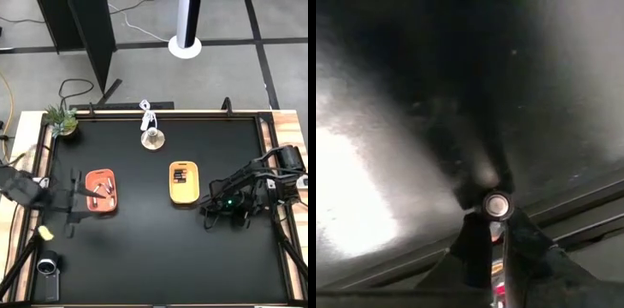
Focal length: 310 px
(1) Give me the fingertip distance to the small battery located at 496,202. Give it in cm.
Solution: roughly 1 centimetre
